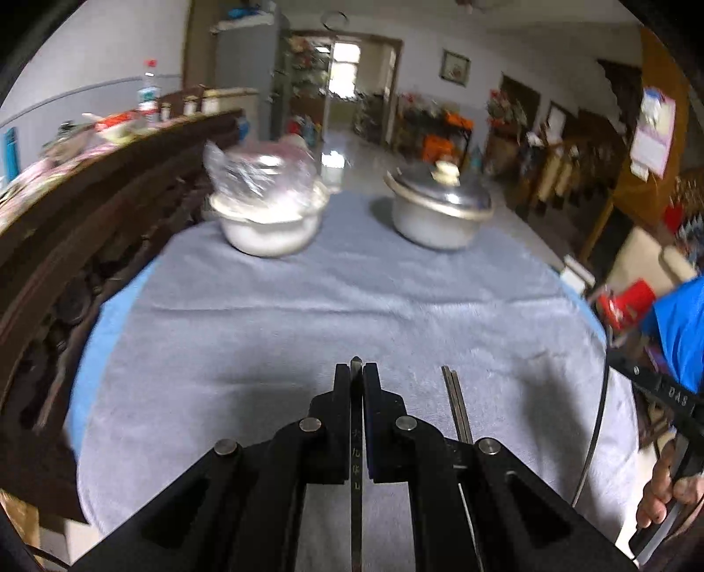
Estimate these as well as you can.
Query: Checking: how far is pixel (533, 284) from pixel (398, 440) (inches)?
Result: Just about 19.8 in.
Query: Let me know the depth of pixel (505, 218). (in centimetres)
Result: 240.9 cm.
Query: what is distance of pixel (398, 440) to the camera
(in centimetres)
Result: 7.2 cm from the camera.
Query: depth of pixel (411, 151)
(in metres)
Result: Around 3.691 m.
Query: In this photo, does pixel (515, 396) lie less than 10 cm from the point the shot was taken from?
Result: No.
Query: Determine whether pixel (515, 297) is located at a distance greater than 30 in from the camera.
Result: No.
